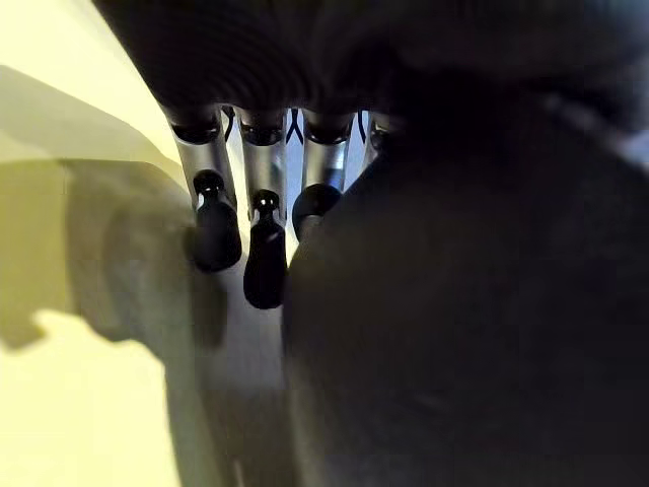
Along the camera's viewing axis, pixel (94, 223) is 10.2 centimetres out.
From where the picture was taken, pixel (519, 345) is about 4.7 centimetres away.
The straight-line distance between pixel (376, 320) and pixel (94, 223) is 9.9 centimetres.
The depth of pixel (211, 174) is 10.7 centimetres.
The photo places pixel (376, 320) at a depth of 6.2 centimetres.
